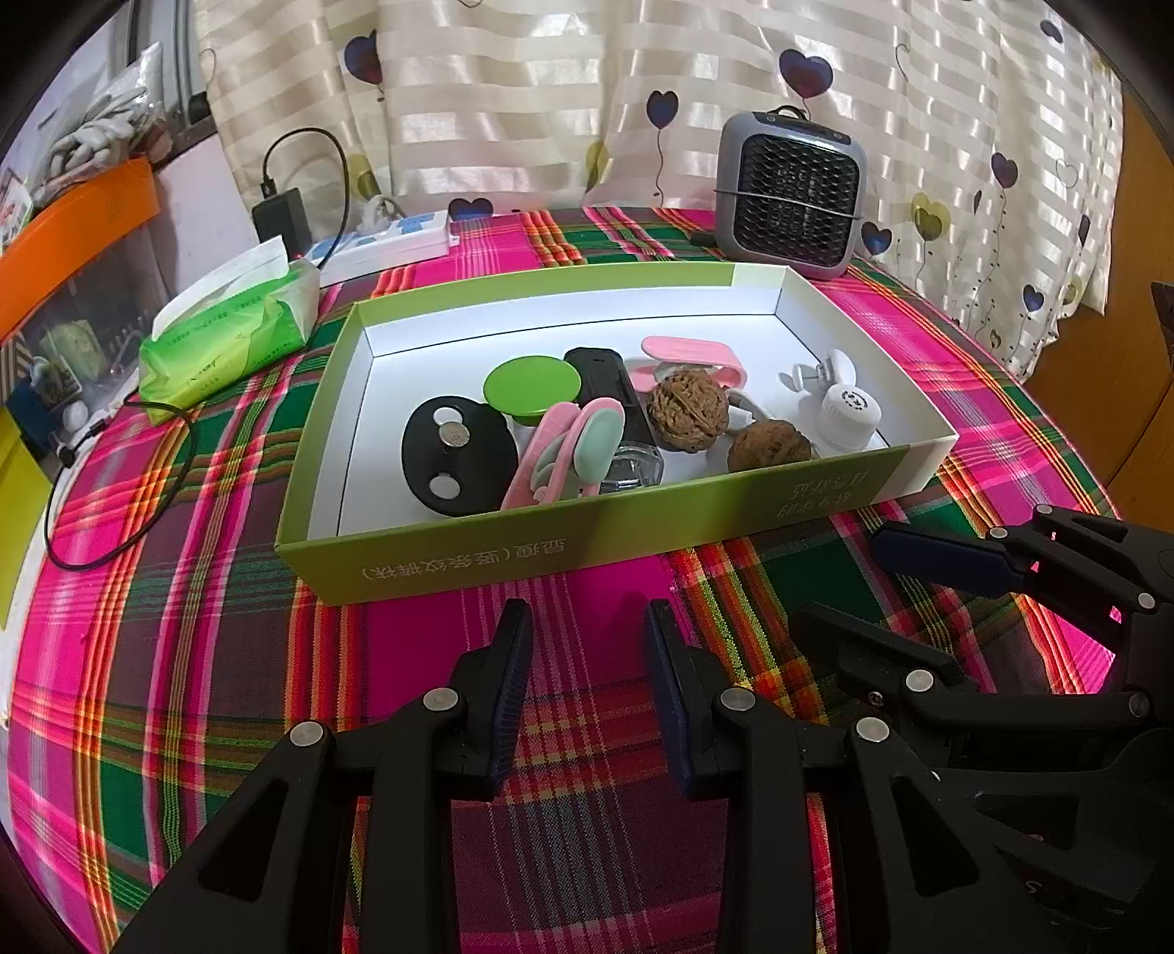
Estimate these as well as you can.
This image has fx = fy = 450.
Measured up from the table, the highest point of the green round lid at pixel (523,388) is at 32 mm.
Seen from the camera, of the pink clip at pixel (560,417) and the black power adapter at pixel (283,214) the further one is the black power adapter.
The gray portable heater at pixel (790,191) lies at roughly 254 mm from the camera.
